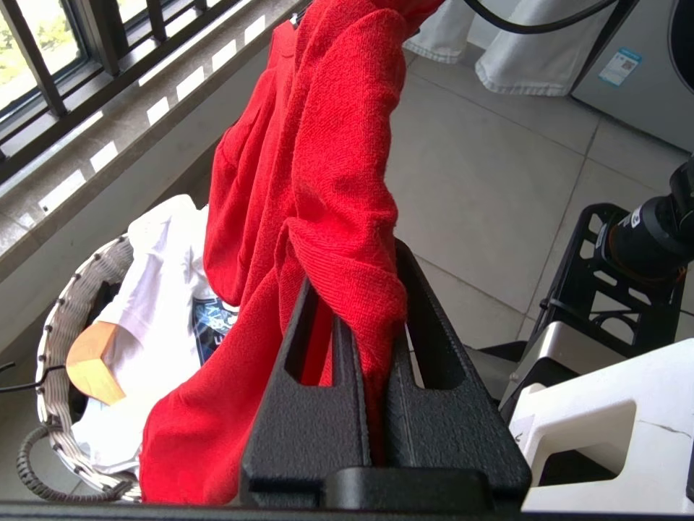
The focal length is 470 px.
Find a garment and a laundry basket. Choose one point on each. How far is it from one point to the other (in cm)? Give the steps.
Garment: pixel (152, 355), depth ~ 64.0 cm
Laundry basket: pixel (104, 268), depth ~ 69.6 cm
Offset across the image ~ 15.0 cm
Depth offset = 69.6 - 64.0 = 5.6 cm
Total distance = sqrt(offset across the image**2 + depth offset**2) = sqrt(15.0**2 + 5.6**2) = 16.0 cm
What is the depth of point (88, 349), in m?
0.611
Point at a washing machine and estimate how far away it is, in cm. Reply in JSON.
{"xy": [692, 49], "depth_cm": 124.7}
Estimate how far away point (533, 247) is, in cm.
121.3
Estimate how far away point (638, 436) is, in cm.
31.2
